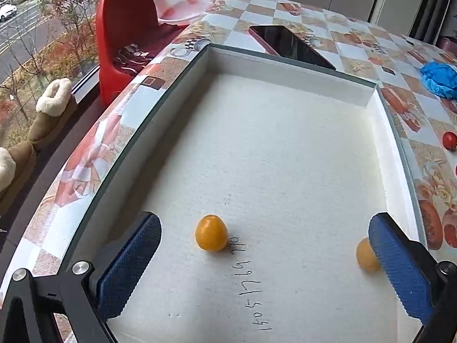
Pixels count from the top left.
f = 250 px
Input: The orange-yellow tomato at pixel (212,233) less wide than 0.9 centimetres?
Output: No.
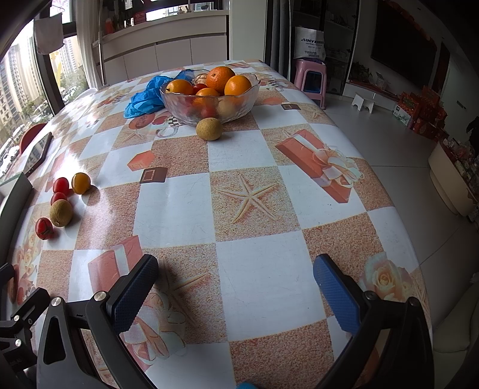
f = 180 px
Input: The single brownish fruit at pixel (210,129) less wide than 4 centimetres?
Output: Yes.
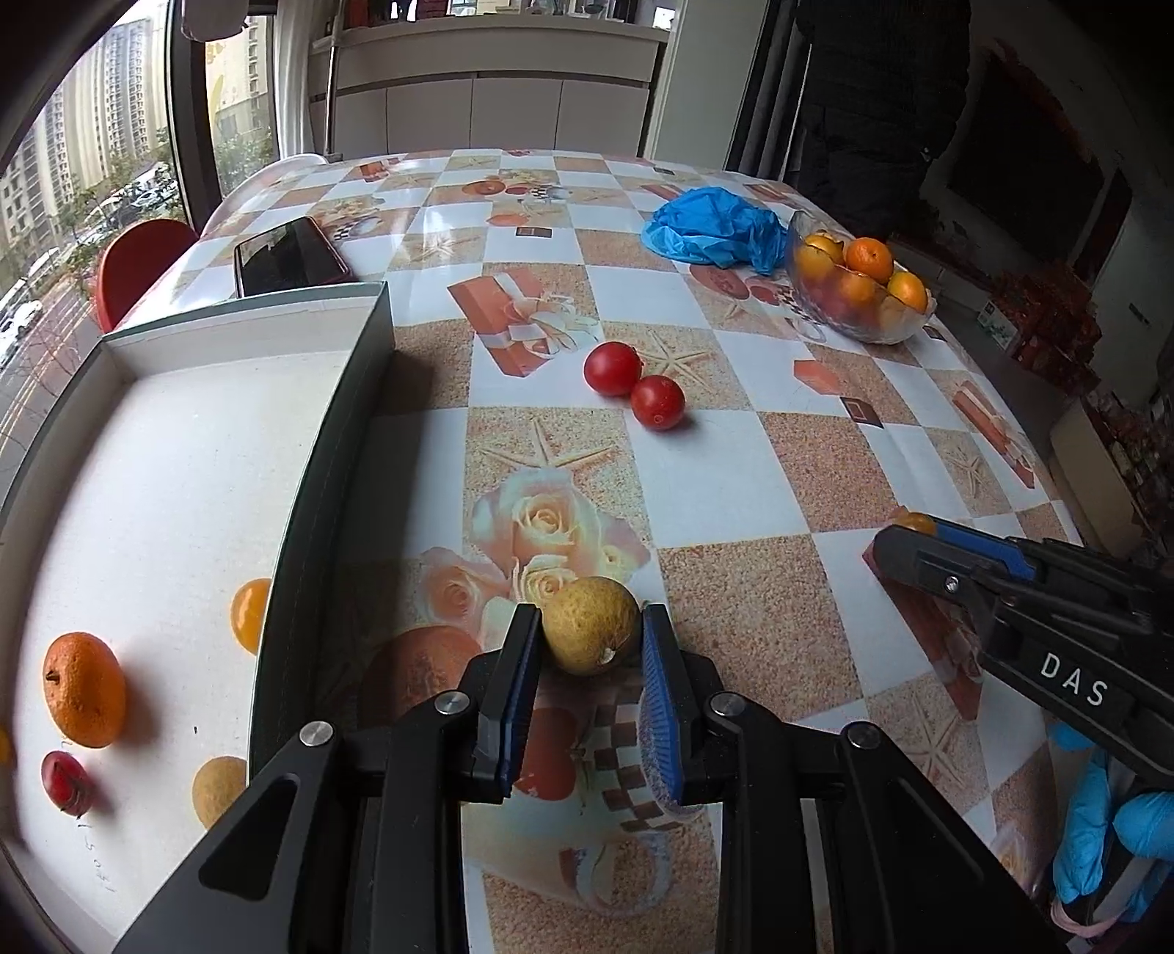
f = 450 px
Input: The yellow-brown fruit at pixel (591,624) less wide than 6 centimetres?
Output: Yes.
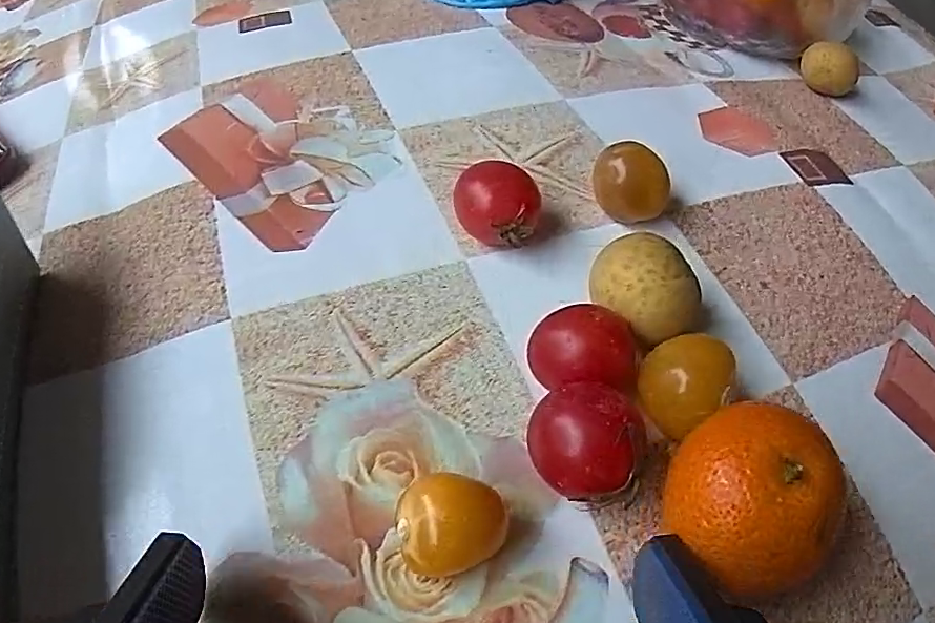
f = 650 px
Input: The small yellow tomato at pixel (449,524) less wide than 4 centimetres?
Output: Yes.
